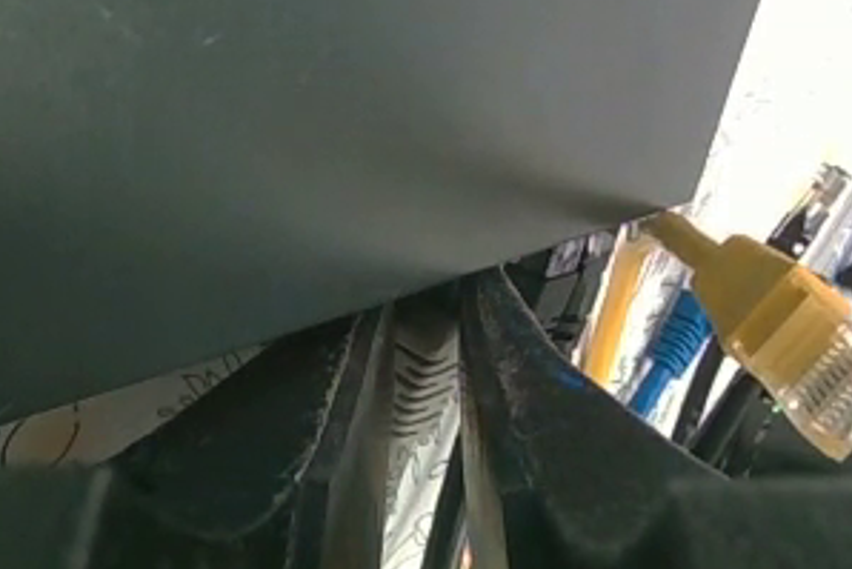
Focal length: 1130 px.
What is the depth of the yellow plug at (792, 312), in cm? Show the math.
True size ≈ 1.4 cm
Edges: (739, 362), (826, 283)
Apparent size = √((826 - 739)² + (362 - 283)²) = 118 px
Distance = focal length · true size / apparent size = 1130 · 1.4 / 118 = 13.4 cm
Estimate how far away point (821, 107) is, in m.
0.416
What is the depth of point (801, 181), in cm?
43.3
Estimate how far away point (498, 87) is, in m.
0.119
